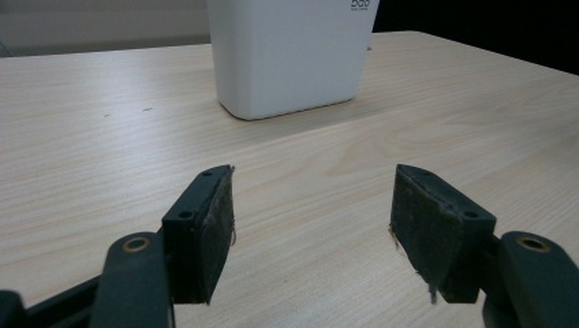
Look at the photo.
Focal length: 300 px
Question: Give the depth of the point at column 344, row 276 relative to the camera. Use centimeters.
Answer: 14.4 cm

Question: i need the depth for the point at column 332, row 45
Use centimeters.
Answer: 25.6 cm

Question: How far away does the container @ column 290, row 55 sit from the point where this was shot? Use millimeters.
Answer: 240 mm

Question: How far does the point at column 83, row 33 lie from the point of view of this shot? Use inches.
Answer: 49.9 in

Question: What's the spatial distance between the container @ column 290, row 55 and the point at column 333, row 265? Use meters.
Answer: 0.168 m

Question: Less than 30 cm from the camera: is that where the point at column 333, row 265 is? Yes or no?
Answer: yes

